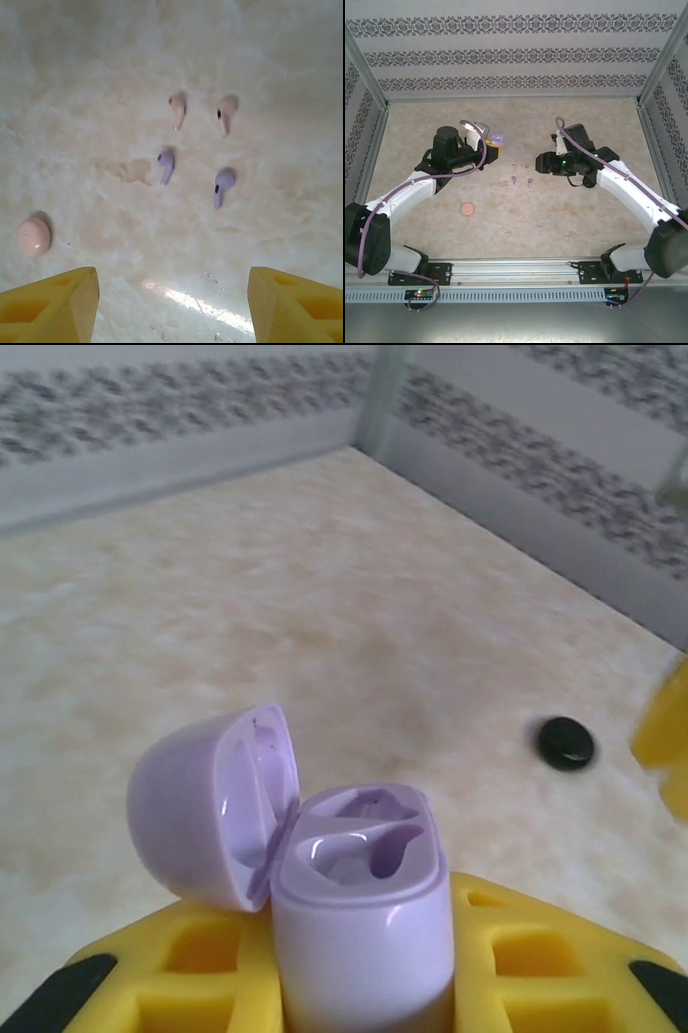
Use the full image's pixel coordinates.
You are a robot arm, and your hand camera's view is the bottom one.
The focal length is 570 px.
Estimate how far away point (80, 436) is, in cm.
48.1
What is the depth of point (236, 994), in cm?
5.8
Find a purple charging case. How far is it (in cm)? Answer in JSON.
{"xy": [361, 918], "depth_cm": 5.7}
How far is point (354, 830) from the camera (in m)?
0.07
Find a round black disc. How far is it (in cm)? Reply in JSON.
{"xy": [567, 742], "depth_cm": 43.3}
